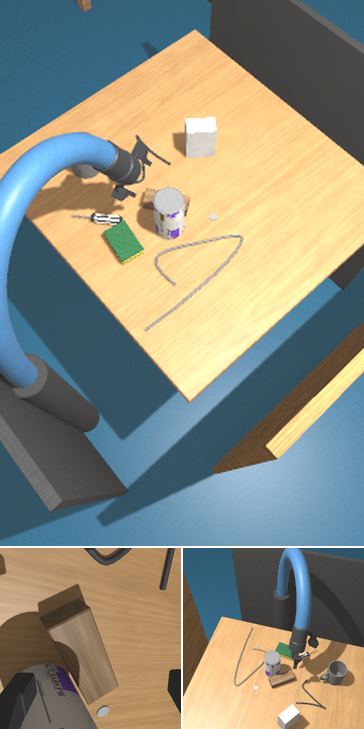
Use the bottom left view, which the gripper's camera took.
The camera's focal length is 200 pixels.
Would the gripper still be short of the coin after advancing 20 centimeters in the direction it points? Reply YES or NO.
NO.
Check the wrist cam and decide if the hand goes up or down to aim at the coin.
down
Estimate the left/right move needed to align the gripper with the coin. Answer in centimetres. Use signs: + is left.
-0.5
